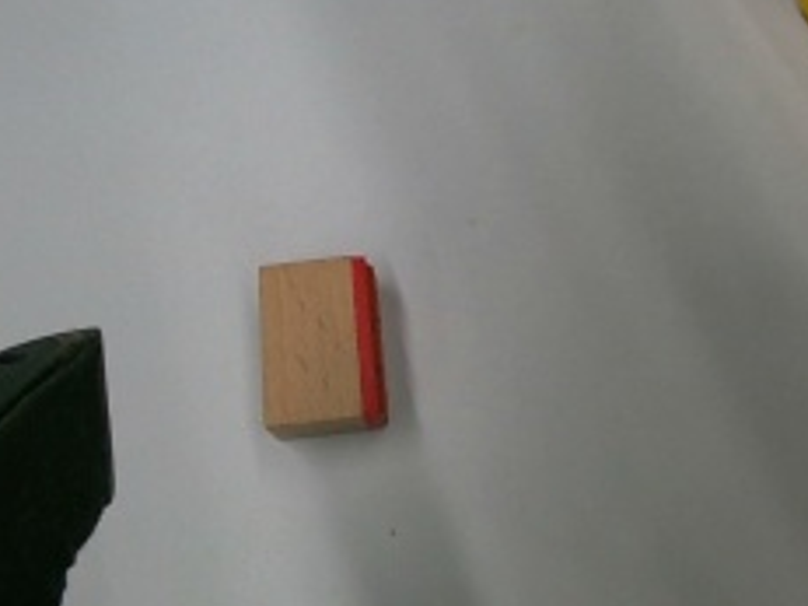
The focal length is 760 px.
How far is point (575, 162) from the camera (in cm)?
18.7
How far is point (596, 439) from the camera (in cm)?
16.3
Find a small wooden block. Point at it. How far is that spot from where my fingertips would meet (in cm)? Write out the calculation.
Where the fingertips would meet: pixel (454, 341), depth ≈ 11.2 cm
Small wooden block: pixel (320, 292), depth ≈ 16.2 cm
Ahead = object depth - fingertip depth = 16.2 - 11.2 = 5.0 cm
Right of the fingertips ≈ -2.5 cm
Down from the fingertips ≈ -0.8 cm
Total distance = sqrt(ahead^2 + right^2 + down^2) = sqrt(5.0^2 + (-2.5)^2 + (-0.8)^2) = 5.6 cm
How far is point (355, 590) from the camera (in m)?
0.15
